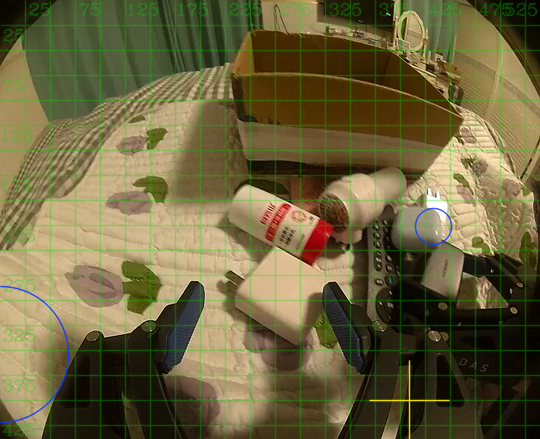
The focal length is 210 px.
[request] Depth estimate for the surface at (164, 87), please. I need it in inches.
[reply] Approx. 12.9 inches
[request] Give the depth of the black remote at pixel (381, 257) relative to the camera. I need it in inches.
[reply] Approx. 5.9 inches
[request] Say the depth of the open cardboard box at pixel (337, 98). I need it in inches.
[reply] Approx. 4.6 inches
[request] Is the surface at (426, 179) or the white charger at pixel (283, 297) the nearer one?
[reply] The white charger at pixel (283, 297)
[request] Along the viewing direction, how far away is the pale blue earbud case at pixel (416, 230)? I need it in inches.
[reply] Approx. 5.3 inches
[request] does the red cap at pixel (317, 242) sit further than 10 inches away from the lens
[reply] Nope
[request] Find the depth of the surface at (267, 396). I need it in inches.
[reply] Approx. 3.9 inches
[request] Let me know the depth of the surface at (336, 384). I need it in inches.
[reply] Approx. 4.0 inches
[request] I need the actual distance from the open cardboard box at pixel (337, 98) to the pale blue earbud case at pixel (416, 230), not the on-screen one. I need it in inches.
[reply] Approx. 4.7 inches
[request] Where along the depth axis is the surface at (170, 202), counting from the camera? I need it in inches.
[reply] Approx. 7.1 inches
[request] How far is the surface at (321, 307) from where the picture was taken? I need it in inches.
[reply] Approx. 4.5 inches
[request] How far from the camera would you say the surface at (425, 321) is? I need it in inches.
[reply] Approx. 4.0 inches
